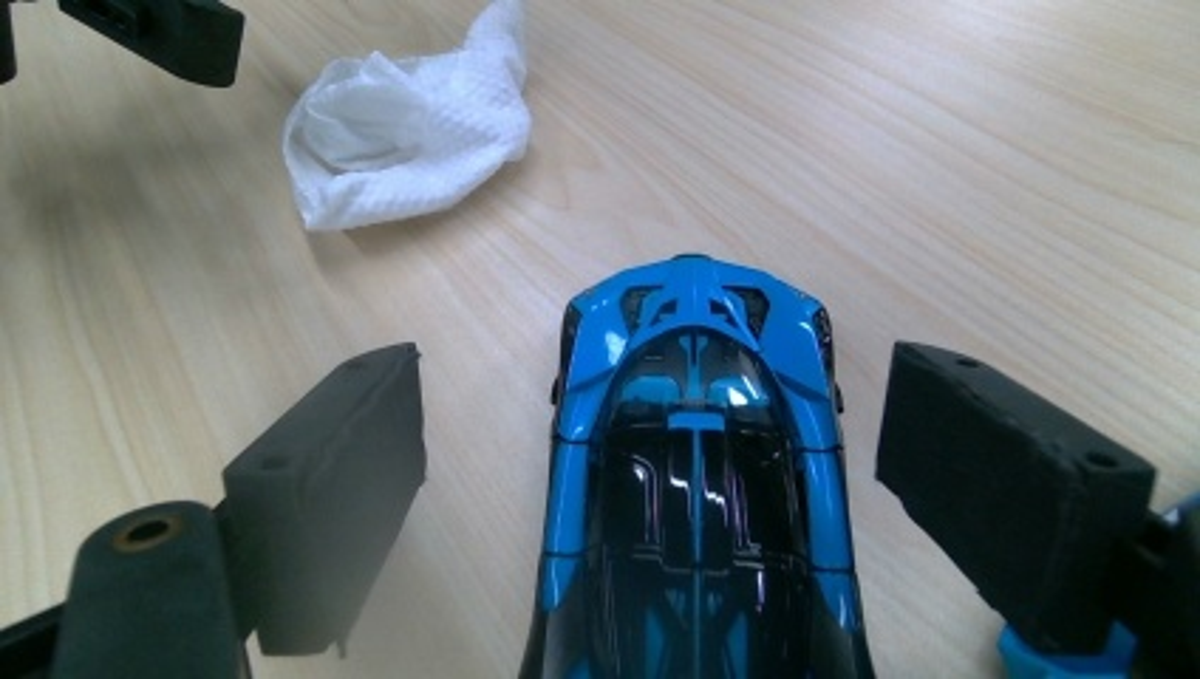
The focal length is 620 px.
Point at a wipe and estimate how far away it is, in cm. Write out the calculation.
Pixel: (406, 128)
Opposite edges: (290, 171), (520, 85)
Size in pixels = √((520 − 290)² + (171 − 85)²) = 246 px
Physical size ≈ 8.5 cm
Distance from the camera = focal length × physical size / size in pixels = 620 × 8.5 / 246 = 21.4 cm
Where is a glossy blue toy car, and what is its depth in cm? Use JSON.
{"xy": [697, 587], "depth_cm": 11.0}
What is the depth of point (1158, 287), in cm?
17.3
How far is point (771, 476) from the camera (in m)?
0.121
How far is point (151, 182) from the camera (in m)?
0.250
